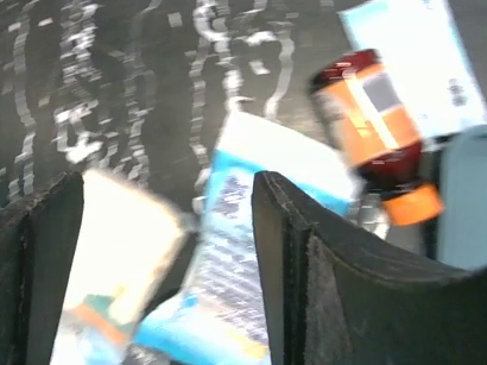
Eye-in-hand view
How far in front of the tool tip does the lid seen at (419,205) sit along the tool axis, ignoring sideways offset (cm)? The fingertips would come level with the lid seen at (419,205) after a forward move of 4.5 cm.
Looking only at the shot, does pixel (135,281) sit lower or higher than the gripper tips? In the shot, pixel (135,281) appears lower than the gripper tips.
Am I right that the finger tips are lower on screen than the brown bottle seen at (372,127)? Yes.
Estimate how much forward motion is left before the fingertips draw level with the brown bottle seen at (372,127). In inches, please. Moving straight along its axis, the tool tip reaches the level of the brown bottle seen at (372,127) after 3.0 in.
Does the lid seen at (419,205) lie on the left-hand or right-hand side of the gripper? To line up with the lid seen at (419,205), the gripper must shift right.
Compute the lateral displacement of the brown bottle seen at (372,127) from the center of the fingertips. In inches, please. Relative to the jaws, the side-to-side position of the brown bottle seen at (372,127) is 4.2 in to the right.
